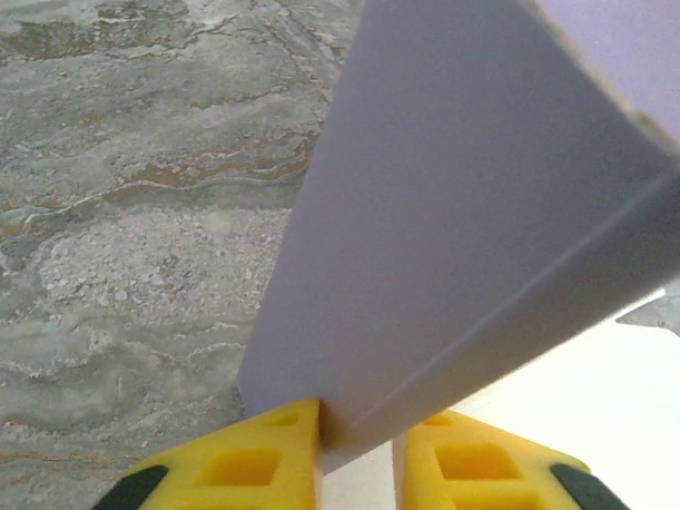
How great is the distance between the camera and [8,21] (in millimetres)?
206

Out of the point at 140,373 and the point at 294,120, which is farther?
the point at 294,120

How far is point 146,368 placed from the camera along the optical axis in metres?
0.144

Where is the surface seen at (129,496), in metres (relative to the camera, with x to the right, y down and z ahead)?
(-0.028, 0.032, 0.057)

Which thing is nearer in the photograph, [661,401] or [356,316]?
[356,316]

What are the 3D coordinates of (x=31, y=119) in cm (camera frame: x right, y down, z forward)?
(-12.7, -5.6, 18.2)

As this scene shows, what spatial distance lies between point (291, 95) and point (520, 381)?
18.7 centimetres

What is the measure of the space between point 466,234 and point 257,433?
50 millimetres

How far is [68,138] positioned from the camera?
18.3 cm

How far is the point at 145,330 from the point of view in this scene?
0.151 metres

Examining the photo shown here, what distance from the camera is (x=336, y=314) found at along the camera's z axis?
76 millimetres

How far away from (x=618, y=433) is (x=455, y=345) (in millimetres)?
186

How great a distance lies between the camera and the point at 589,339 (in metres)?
0.215

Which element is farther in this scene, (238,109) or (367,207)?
(238,109)

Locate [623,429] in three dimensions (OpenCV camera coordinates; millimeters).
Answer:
(128, 78, 190)

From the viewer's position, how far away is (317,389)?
0.091 m

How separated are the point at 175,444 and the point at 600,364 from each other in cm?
19.3

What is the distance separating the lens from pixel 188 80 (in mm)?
224

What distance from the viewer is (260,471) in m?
0.071

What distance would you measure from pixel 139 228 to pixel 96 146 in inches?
1.78

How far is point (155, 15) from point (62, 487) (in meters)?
0.233

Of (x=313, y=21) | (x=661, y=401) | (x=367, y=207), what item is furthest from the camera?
(x=313, y=21)

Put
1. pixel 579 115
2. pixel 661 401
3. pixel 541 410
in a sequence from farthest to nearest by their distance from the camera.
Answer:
pixel 661 401
pixel 541 410
pixel 579 115
